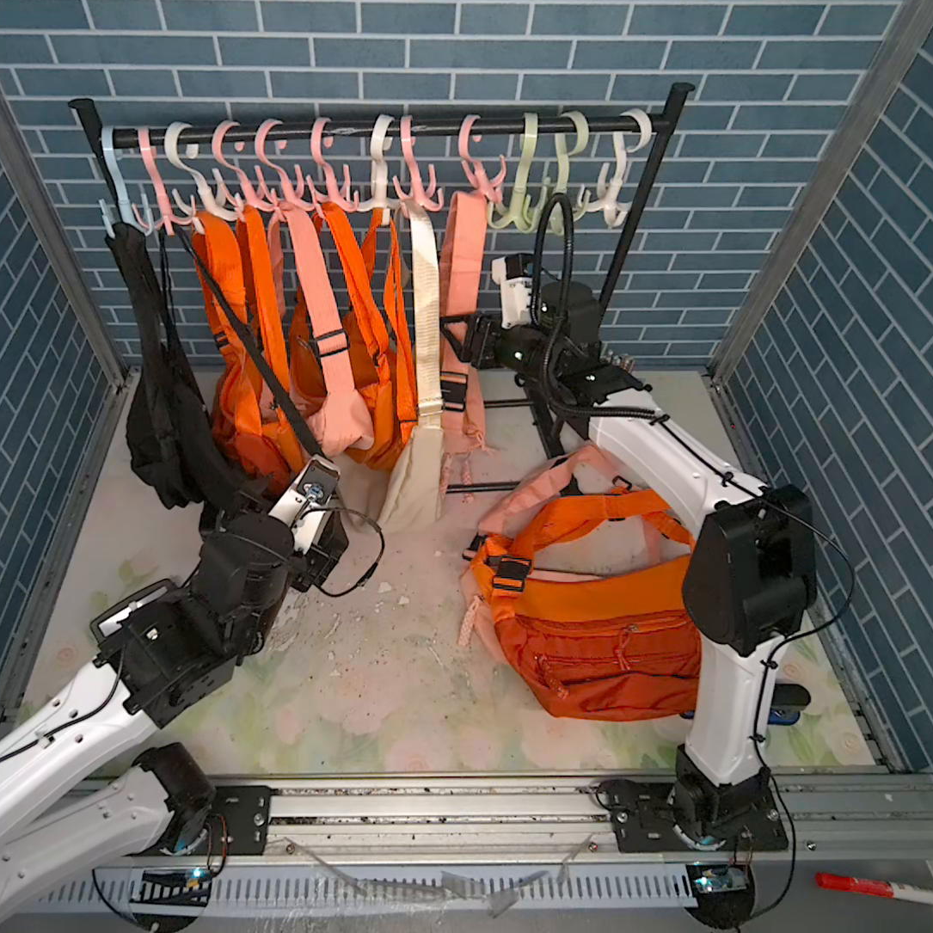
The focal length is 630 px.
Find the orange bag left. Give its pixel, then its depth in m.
(254, 420), 0.882 m
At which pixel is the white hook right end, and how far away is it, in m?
(609, 200), 0.769 m
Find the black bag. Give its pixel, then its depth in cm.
(173, 451), 83.8 cm
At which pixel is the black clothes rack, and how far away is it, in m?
(109, 136), 0.644 m
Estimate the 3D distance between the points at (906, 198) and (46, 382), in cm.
127.4
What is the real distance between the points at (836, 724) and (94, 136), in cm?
114.0
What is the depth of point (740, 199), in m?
1.003
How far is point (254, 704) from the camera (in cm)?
84.2
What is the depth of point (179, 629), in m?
0.512
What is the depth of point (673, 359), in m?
1.273
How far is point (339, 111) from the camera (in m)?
0.883
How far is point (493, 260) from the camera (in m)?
0.807
